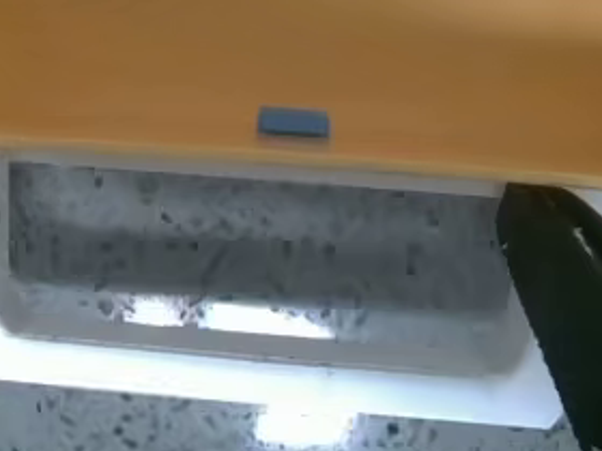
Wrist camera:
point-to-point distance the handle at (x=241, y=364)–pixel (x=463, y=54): 9.6 centimeters.
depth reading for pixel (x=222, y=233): 18.7 centimeters.
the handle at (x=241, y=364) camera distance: 18.4 centimeters.
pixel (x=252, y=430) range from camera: 20.0 centimeters.
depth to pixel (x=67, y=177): 18.0 centimeters.
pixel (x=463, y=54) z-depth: 18.0 centimeters.
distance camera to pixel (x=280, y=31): 17.5 centimeters.
